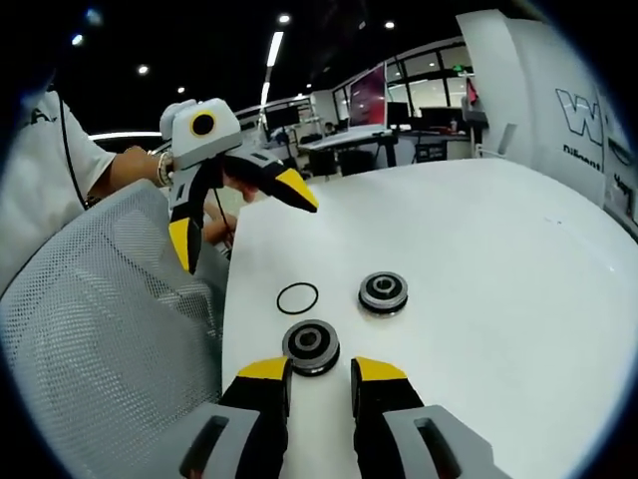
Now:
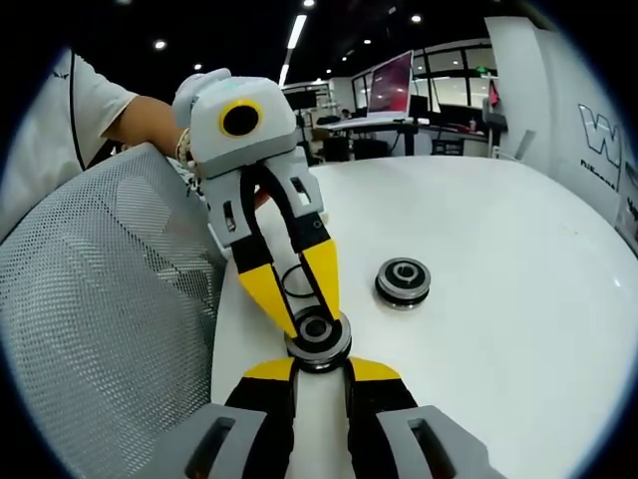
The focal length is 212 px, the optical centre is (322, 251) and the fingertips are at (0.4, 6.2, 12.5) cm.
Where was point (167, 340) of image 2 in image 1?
[179, 360]
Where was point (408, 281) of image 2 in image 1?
[387, 293]
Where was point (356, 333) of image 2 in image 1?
[343, 340]
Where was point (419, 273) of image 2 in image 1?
[396, 285]
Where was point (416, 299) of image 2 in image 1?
[396, 308]
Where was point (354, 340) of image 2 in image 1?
[342, 346]
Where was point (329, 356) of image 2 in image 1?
[322, 361]
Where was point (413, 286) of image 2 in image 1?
[392, 297]
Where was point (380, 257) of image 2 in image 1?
[362, 272]
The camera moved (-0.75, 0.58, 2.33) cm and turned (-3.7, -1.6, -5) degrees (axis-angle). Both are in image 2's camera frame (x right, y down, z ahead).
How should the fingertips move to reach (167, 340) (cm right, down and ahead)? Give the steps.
In image 1: (179, 360)
Lens distortion: too large to triangulate
Depth ≈ 13.3 cm
Right of the camera ≈ -13.1 cm
Down from the camera ≈ 7.6 cm
From the fingertips = (right, down, depth) - fingertips = (-13.1, 7.6, 13.3) - (0.4, 6.2, 12.5) = (-13.5, 1.4, 0.8) cm
Would the fingertips close on that exact spot? no
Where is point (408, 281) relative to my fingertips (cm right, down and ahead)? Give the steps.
In image 1: (387, 293)
Lens distortion: too large to triangulate
Depth ≈ 14.2 cm
Right of the camera ≈ 6.2 cm
Down from the camera ≈ 2.2 cm
From the fingertips = (right, down, depth) - fingertips = (6.2, 2.2, 14.2) - (0.4, 6.2, 12.5) = (5.8, -4.0, 1.7) cm
Would the fingertips close on that exact spot? no
